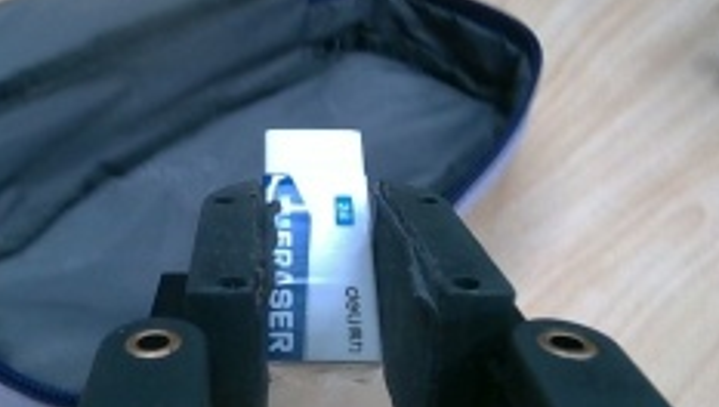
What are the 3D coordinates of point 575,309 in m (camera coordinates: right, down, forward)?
(0.070, 0.036, 0.237)

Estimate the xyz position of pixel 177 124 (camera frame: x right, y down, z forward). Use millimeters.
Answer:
(-69, -30, 244)

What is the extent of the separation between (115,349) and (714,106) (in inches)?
12.58

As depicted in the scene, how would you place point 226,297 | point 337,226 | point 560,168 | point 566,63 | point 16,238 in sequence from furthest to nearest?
1. point 566,63
2. point 560,168
3. point 16,238
4. point 337,226
5. point 226,297

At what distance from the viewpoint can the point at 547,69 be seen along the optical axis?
0.323 metres

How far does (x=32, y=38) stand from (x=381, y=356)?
0.188m

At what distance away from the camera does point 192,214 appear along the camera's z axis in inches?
8.81

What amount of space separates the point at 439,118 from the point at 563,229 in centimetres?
6.1

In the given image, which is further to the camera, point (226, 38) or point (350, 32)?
point (350, 32)

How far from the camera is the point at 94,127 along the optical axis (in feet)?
0.733

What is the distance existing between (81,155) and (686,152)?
0.242 meters

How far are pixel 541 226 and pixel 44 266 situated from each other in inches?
6.91

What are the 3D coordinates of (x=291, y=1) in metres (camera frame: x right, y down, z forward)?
(-0.027, -0.080, 0.263)

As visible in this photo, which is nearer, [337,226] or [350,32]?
[337,226]

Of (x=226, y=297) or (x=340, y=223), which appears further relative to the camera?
(x=340, y=223)

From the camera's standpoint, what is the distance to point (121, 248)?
0.209 meters

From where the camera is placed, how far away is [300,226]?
0.357 ft

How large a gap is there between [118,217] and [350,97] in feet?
0.351

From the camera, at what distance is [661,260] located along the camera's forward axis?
0.259 meters

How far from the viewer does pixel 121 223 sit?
0.215 metres

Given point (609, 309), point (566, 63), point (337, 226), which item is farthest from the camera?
point (566, 63)

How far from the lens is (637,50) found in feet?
1.126

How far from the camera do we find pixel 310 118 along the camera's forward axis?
0.863ft
